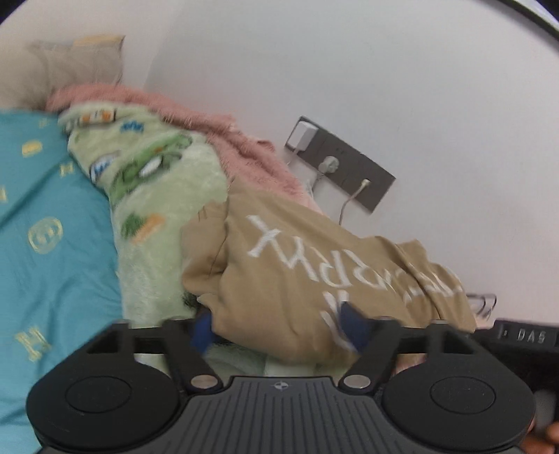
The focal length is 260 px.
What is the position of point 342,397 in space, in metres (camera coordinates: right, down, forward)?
(0.015, 0.037, 0.055)

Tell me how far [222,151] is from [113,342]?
1.181ft

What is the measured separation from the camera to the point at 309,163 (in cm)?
52.6

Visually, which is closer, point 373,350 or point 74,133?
point 373,350

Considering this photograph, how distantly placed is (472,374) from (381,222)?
1.471 ft

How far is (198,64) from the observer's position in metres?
0.703

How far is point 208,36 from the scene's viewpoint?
65.4 centimetres

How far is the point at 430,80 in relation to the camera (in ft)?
1.153

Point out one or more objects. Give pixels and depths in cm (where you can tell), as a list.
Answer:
- green printed fleece [157,196]: 27.4 cm
- tan garment [300,265]
- black casing [524,337]

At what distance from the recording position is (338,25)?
0.419m

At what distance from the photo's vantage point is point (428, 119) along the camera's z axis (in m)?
0.376

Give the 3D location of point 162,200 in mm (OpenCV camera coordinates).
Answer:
(-133, -49, 268)

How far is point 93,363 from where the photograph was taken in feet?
0.187

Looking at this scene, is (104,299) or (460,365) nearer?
(460,365)

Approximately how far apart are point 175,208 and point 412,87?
1.483ft

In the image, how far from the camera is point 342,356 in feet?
0.460

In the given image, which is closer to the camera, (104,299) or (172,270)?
(172,270)

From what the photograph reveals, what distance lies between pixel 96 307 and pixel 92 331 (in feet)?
0.116
